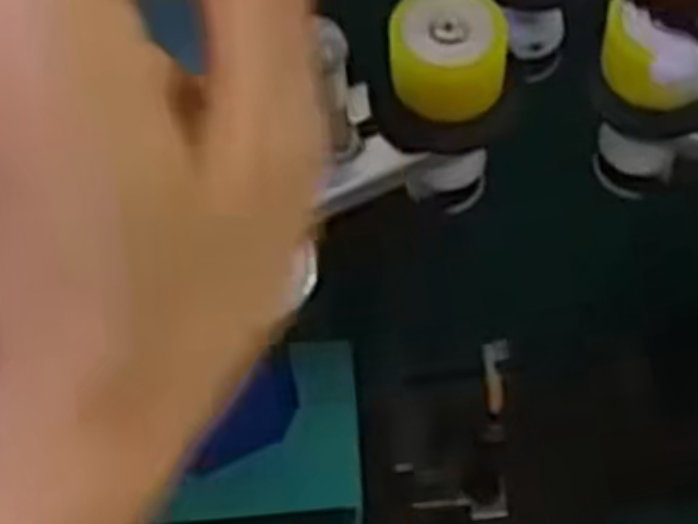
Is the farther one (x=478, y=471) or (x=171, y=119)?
(x=478, y=471)

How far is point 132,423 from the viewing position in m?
0.243

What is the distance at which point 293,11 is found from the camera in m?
0.235

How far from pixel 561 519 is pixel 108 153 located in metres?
0.817

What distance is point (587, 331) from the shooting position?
0.964 m

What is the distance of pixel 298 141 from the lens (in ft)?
0.777

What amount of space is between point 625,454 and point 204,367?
2.534 feet

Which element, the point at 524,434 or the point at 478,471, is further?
the point at 524,434

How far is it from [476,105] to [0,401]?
18.6 cm

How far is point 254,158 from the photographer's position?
0.229 m

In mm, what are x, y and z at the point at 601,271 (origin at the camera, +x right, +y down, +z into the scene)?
(197, 7, 956)

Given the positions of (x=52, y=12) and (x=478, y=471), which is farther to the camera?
(x=478, y=471)

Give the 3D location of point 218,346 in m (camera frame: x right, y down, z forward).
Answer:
(-0.025, 0.017, 0.245)

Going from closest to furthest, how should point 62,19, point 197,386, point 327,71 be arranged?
1. point 62,19
2. point 197,386
3. point 327,71

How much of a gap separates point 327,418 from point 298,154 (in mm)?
326

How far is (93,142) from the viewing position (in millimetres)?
223

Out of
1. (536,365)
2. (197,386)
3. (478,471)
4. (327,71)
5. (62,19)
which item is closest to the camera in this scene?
(62,19)

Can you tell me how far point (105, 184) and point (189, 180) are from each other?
0.047 ft

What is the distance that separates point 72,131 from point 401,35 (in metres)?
0.166

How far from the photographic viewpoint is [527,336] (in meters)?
0.974

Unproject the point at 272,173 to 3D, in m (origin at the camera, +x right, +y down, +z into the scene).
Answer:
(-0.014, -0.016, 0.232)

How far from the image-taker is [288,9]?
0.769 ft

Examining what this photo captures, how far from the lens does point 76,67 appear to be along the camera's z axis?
22.0 centimetres
